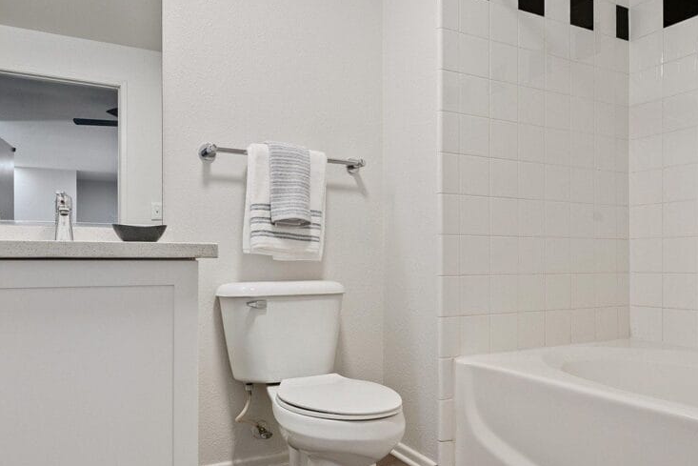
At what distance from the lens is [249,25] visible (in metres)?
2.07

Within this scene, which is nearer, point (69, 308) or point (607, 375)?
point (69, 308)

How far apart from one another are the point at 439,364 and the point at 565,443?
1.66ft

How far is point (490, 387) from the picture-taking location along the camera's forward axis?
182 centimetres

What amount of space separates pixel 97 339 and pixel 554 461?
51.2 inches

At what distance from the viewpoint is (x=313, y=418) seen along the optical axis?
1.42m

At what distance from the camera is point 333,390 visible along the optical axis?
161 cm

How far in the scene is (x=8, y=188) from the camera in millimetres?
1667

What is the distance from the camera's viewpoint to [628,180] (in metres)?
2.52

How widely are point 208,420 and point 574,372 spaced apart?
1337 mm

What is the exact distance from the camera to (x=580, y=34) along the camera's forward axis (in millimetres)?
2407

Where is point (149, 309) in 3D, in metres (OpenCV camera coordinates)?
(-0.48, 0.19, 1.30)

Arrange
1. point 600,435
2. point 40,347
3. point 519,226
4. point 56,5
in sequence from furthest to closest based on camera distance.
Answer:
point 519,226, point 56,5, point 600,435, point 40,347

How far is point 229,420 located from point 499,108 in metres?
1.54

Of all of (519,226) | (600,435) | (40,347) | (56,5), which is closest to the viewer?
(40,347)

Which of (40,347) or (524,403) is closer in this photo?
(40,347)

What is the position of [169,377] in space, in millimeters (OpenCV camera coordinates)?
(-442, 358, 1308)

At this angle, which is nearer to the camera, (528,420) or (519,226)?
(528,420)

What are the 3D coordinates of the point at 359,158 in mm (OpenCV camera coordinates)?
(37, -291, 2257)

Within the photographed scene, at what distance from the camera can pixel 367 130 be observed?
230 cm

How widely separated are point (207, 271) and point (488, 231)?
1.05 metres

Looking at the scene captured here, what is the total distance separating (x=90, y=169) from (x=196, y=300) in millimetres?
724

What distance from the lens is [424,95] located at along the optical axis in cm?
210
